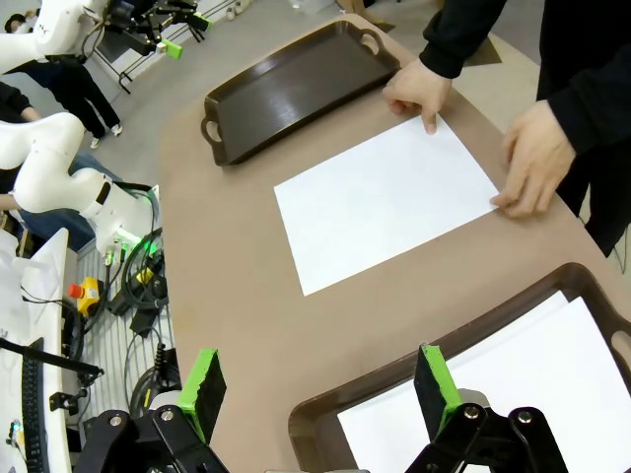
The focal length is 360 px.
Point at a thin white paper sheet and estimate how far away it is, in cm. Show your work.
Location: (404, 187)
Endpoints: (289, 241), (471, 156)
Size in the image = sqrt((471 - 289)**2 + (241 - 156)**2) = 201 px
Physical size ~ 29.7 cm
Distance from the camera = focal length * physical size / size in the image = 360 * 29.7 / 201 = 53.2 cm
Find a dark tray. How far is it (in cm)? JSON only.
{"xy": [338, 63], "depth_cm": 68.3}
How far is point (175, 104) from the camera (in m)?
2.960
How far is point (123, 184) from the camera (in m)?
0.892
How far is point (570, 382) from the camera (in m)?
0.299
